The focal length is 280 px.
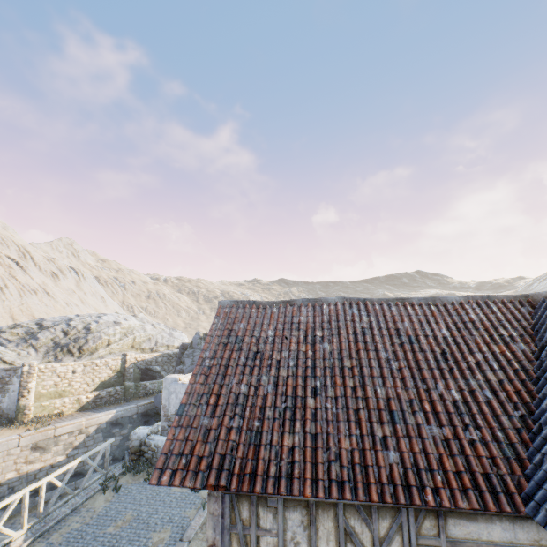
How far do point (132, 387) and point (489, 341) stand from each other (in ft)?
73.4

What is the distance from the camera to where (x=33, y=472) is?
14.2 meters

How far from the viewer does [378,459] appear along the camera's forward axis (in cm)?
432

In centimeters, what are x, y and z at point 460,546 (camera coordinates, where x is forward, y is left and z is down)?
(381, -256, 373)

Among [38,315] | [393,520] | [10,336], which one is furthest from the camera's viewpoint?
[38,315]

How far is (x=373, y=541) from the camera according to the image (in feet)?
13.1

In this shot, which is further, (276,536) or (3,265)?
(3,265)

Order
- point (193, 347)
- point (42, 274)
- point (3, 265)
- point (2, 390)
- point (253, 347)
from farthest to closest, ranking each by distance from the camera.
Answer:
1. point (42, 274)
2. point (3, 265)
3. point (193, 347)
4. point (2, 390)
5. point (253, 347)

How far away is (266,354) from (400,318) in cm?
330

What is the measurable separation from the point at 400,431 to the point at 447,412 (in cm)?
93

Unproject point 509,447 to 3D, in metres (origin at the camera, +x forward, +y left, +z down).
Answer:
(4.28, -3.63, 2.69)

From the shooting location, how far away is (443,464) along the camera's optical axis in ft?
13.7

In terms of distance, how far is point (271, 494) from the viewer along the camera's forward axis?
4218mm

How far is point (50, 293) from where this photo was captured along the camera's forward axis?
58.8 m

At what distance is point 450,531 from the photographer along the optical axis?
388 cm

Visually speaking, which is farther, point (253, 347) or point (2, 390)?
point (2, 390)

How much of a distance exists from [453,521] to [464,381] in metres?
2.24

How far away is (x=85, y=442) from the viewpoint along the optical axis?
16158mm

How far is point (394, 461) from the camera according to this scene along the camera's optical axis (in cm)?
427

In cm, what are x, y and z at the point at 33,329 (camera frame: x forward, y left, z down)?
(2685, 2258, 536)

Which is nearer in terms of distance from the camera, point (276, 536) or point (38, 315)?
point (276, 536)

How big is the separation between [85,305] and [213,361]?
3138 inches

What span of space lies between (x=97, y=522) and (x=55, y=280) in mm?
79739
